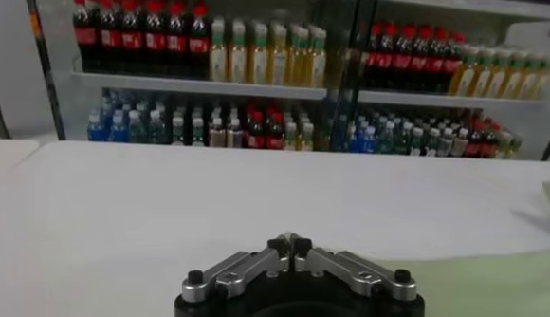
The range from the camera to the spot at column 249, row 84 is 113 centimetres.
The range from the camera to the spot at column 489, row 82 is 131 centimetres.
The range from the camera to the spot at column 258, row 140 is 124 centimetres.
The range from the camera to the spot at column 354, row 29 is 103 centimetres.
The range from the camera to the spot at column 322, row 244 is 31 centimetres.
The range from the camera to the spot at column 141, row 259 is 27 centimetres.
